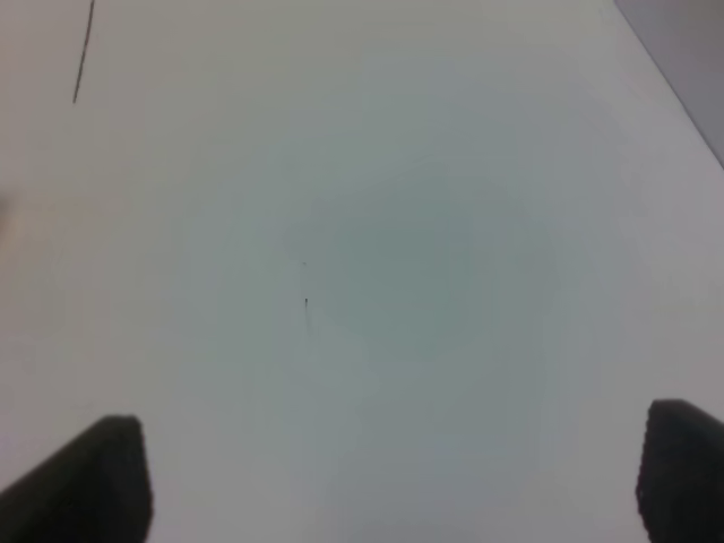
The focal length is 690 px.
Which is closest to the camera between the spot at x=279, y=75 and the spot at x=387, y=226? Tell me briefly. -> The spot at x=387, y=226.
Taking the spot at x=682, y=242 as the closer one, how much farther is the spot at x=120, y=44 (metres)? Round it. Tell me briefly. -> It's 0.15 m deeper.
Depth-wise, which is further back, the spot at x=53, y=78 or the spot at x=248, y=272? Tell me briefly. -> My answer is the spot at x=53, y=78.
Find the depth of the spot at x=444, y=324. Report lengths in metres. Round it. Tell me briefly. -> About 0.43 m.
